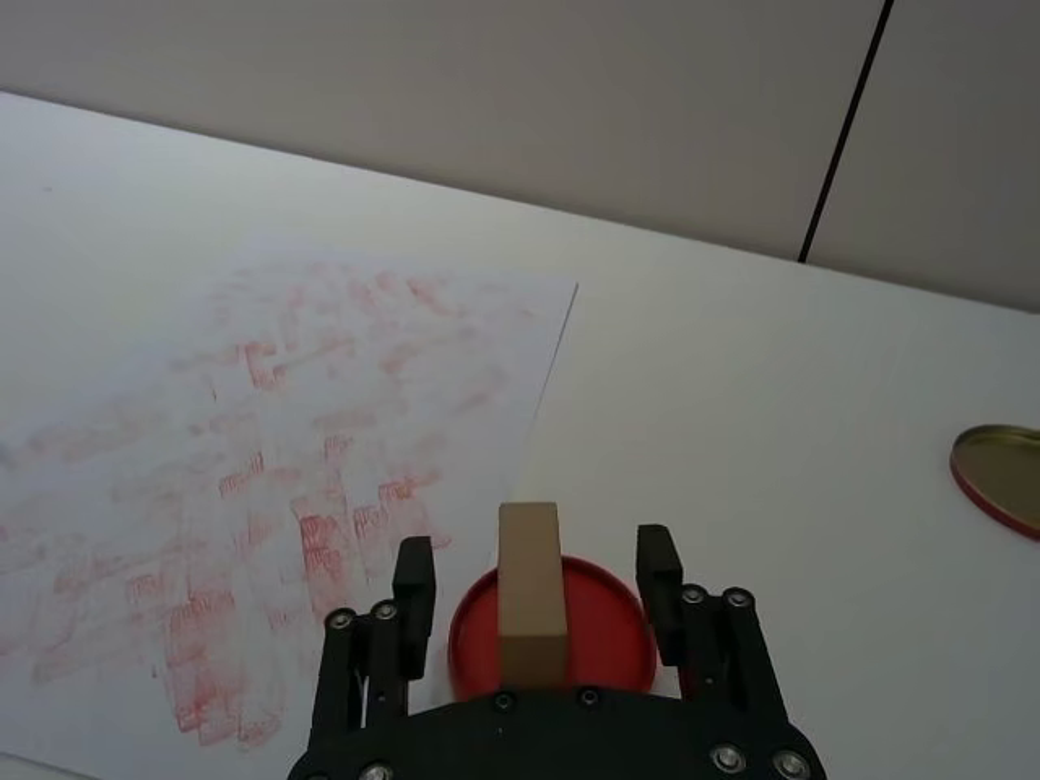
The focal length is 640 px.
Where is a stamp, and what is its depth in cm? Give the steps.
Location: (532, 593)
Edge pixels: (498, 594), (564, 594)
Apparent span = 564 − 498 = 66 px
Real span ≈ 1.6 cm
Distance from the camera = focal length × real span / apparent span = 640 × 1.6 / 66 = 15.5 cm
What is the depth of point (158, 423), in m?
0.275
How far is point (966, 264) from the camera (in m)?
0.376
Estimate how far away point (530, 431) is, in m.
0.281
